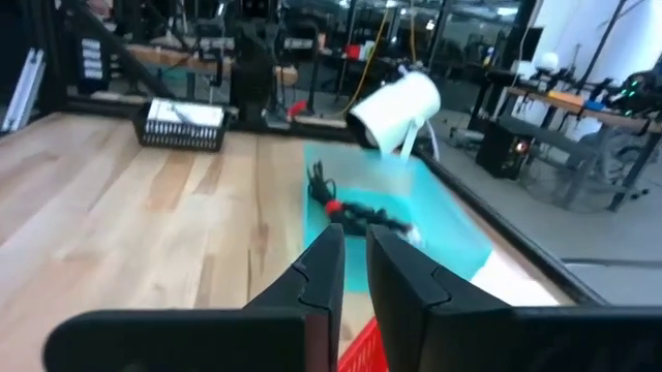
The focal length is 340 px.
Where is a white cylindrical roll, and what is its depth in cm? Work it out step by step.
Pixel: (405, 102)
Endpoints: (358, 140), (433, 84)
Span in pixels = √((433 - 358)² + (140 - 84)²) = 94 px
True span ≈ 17.0 cm
Distance from the camera = focal length × true span / span in pixels = 340 × 17.0 / 94 = 61.5 cm
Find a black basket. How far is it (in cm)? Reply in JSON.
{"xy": [180, 135], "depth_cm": 55.4}
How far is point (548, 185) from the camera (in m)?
3.148
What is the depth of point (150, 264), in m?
0.318
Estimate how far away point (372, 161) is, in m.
0.538
